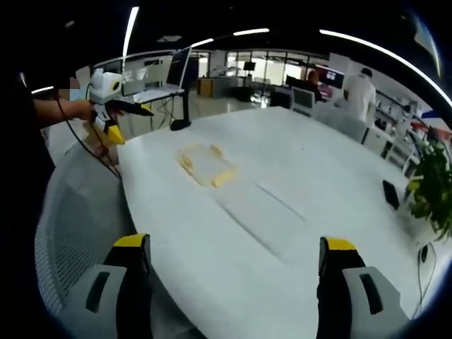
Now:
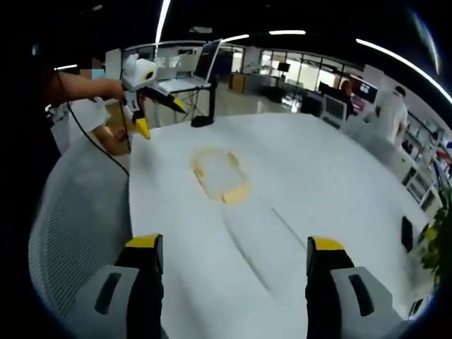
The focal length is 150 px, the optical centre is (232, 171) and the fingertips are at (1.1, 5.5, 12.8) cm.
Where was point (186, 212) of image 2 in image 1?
[182, 200]
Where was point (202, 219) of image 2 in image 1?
[198, 203]
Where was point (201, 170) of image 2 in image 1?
[190, 163]
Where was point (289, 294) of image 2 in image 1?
[298, 257]
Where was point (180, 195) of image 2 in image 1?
[173, 187]
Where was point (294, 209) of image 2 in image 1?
[281, 186]
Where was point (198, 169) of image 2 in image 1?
[186, 163]
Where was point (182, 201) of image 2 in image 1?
[176, 191]
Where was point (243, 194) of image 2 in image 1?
[232, 178]
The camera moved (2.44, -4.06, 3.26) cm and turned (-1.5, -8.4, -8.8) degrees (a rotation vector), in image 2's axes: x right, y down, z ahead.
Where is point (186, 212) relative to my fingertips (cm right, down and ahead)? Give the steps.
Same point in image 1: (182, 200)
Lens distortion: too large to triangulate
Estimated depth ≈ 27.9 cm
Right of the camera ≈ -9.0 cm
Down from the camera ≈ 8.1 cm
Offset = (right, down, depth) − fingertips = (-9.0, 8.1, 27.9) − (1.1, 5.5, 12.8) = (-10.1, 2.6, 15.1) cm
Is that point where the fingertips would close? no
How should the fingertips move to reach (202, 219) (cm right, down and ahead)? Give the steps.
Same point in image 1: (198, 203)
Lens distortion: too large to triangulate
Estimated depth ≈ 27.1 cm
Right of the camera ≈ -5.7 cm
Down from the camera ≈ 9.2 cm
Offset = (right, down, depth) − fingertips = (-5.7, 9.2, 27.1) − (1.1, 5.5, 12.8) = (-6.8, 3.7, 14.3) cm
Is that point where the fingertips would close? no
